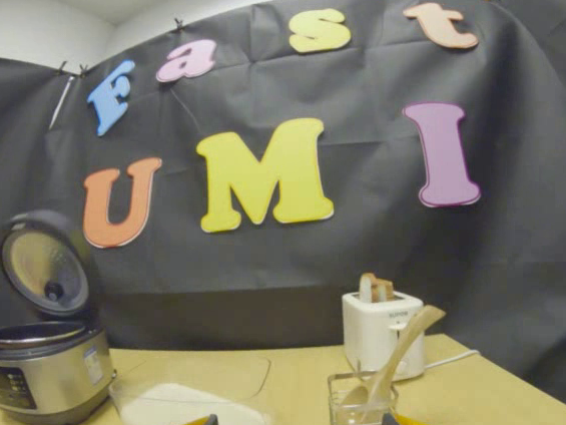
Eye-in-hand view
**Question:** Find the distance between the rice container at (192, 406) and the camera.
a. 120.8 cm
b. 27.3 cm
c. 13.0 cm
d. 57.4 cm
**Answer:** b

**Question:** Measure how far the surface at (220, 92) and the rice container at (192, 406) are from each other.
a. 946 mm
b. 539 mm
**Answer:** a

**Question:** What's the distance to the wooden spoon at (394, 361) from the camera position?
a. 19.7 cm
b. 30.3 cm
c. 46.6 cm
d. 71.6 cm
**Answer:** b

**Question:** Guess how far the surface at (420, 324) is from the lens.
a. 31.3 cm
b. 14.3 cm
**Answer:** a

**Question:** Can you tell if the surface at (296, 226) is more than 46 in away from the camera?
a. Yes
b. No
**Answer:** b

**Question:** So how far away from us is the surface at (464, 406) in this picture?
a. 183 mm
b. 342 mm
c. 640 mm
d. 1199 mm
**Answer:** b

